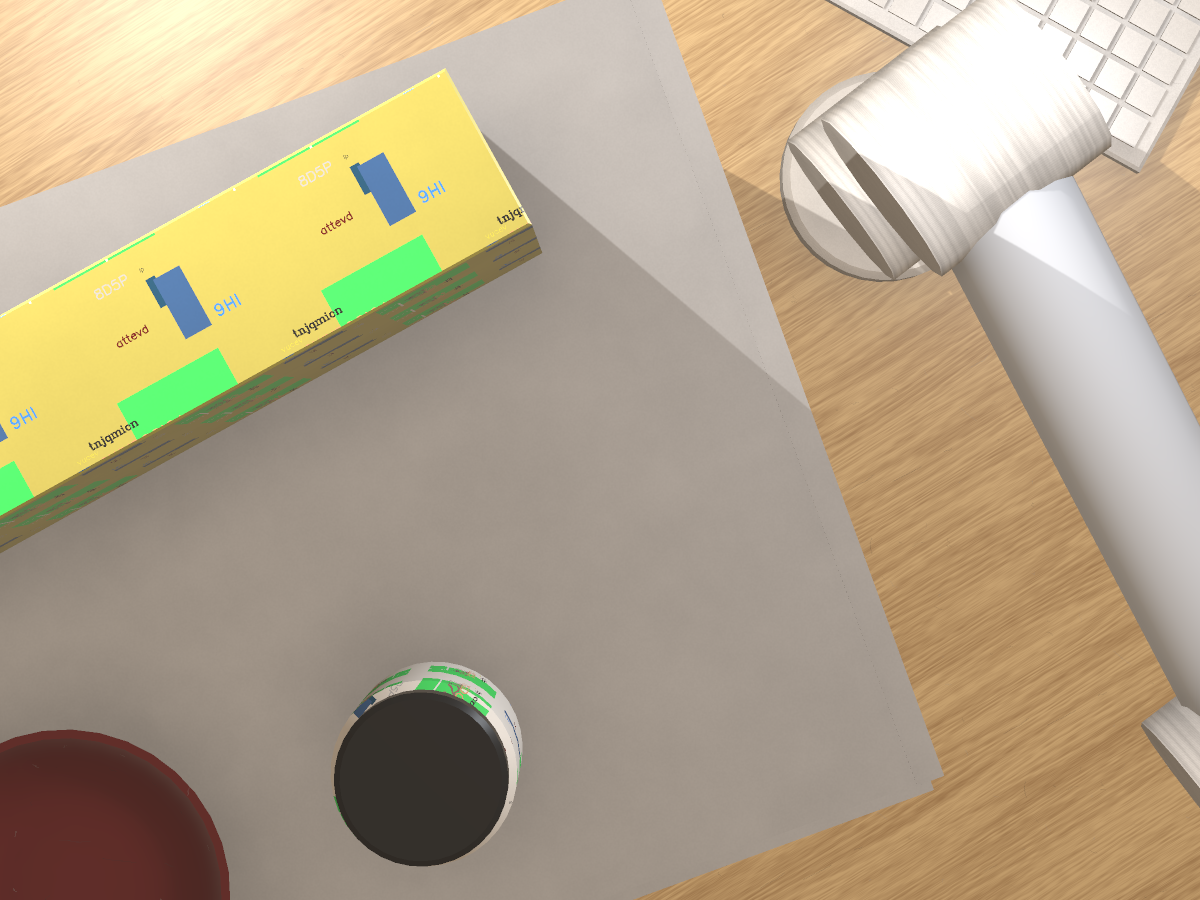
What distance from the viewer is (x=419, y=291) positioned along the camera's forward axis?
3.390 feet

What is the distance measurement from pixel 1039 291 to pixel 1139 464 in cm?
9.1

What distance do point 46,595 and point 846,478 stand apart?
71.0 centimetres

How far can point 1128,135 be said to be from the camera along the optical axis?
1.81m

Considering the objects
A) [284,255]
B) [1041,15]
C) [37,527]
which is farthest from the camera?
[1041,15]

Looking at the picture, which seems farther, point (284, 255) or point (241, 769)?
point (241, 769)

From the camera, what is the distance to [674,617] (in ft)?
3.95

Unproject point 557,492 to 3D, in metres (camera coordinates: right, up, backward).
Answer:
(-0.015, -0.015, -1.204)

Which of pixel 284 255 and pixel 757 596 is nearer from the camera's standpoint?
pixel 284 255

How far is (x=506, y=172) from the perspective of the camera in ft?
3.94

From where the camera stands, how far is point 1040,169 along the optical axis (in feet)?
4.67

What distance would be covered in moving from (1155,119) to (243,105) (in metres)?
0.48

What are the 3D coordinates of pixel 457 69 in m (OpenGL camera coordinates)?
(-0.050, 0.133, -1.202)

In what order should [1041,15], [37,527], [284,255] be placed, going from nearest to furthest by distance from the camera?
1. [284,255]
2. [37,527]
3. [1041,15]

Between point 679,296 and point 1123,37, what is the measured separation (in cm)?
67.9

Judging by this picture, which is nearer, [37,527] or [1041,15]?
[37,527]

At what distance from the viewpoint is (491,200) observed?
100.9 cm

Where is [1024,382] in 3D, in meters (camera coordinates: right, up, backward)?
(0.182, 0.029, -1.469)

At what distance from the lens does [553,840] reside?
1206mm

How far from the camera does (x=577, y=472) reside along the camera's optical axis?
47.40 inches

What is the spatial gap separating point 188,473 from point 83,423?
19.5cm

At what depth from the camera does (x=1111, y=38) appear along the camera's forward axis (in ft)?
5.95

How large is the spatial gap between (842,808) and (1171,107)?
2.356 feet
